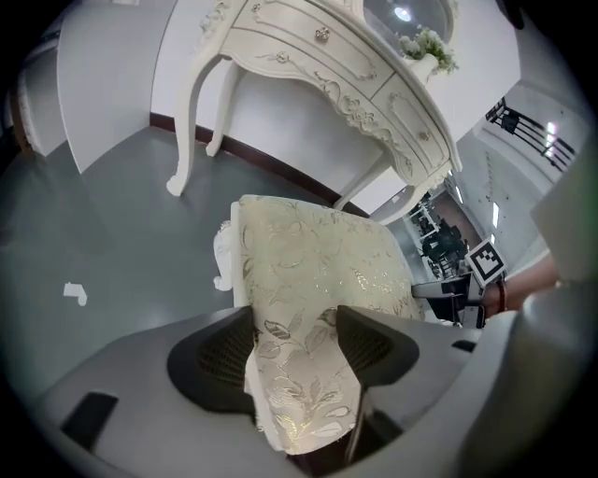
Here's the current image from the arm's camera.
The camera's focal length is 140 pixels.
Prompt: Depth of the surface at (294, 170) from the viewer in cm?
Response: 91.5

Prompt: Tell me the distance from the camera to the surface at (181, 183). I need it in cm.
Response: 46.0

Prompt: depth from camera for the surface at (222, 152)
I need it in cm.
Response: 76.6

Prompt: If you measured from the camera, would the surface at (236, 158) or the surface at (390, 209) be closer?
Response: surface at (390, 209)

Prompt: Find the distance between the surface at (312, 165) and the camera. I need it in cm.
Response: 88.7

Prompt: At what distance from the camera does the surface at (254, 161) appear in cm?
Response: 86.3

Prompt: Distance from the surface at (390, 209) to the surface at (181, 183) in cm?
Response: 96.6

